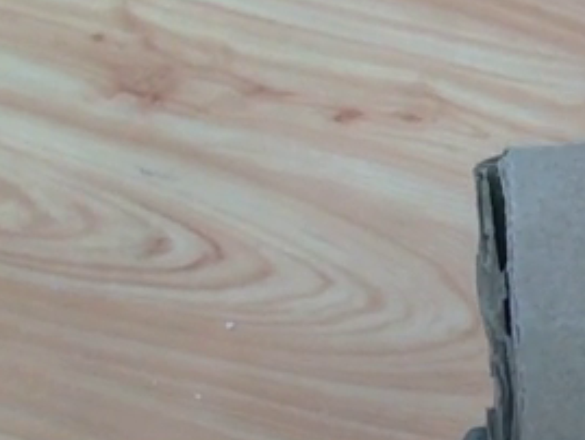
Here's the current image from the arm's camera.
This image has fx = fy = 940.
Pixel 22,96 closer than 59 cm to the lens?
yep
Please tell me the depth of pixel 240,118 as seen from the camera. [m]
0.34 m
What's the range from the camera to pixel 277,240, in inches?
12 in
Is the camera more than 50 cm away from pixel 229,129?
nope
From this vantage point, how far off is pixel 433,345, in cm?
29 cm
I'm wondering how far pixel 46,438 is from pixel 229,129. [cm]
12 cm
